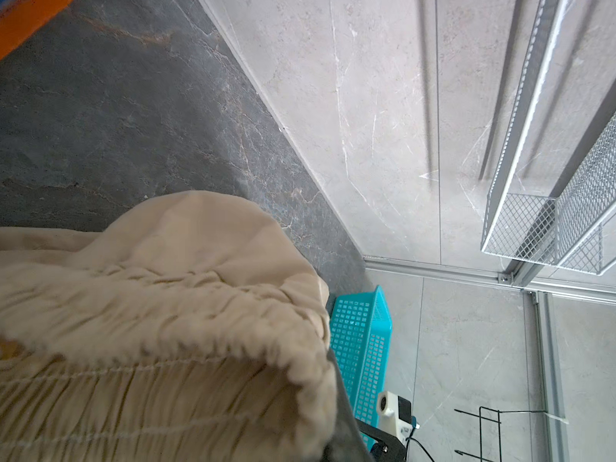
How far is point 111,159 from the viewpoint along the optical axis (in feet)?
0.682

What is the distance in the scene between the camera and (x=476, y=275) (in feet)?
2.433

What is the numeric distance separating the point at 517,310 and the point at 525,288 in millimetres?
60

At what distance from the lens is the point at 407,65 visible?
287 millimetres

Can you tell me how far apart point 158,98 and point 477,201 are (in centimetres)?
50.6

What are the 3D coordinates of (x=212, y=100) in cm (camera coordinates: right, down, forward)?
(-10.6, -13.7, 28.6)

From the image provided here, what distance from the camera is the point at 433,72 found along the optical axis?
0.286 metres

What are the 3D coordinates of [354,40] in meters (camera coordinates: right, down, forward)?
(0.052, -0.199, 0.279)

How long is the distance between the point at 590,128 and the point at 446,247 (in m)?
0.404

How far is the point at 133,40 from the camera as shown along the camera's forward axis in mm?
214

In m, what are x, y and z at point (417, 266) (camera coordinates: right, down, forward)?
(0.348, 0.104, 0.812)

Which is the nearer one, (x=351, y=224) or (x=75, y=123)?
(x=75, y=123)

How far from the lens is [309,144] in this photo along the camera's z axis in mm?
451

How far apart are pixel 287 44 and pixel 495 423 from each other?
858 mm

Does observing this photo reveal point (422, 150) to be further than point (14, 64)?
Yes

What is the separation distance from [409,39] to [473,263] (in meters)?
0.627

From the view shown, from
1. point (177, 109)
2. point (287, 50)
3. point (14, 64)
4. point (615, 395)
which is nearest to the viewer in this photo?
point (14, 64)

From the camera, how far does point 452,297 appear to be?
0.767m

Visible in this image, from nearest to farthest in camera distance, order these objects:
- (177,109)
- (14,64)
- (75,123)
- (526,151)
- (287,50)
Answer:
1. (14,64)
2. (75,123)
3. (177,109)
4. (287,50)
5. (526,151)

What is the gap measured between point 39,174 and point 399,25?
0.326 metres

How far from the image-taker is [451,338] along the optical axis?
72.9 cm

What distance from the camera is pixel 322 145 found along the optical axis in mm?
443

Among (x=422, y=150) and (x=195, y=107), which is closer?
(x=195, y=107)
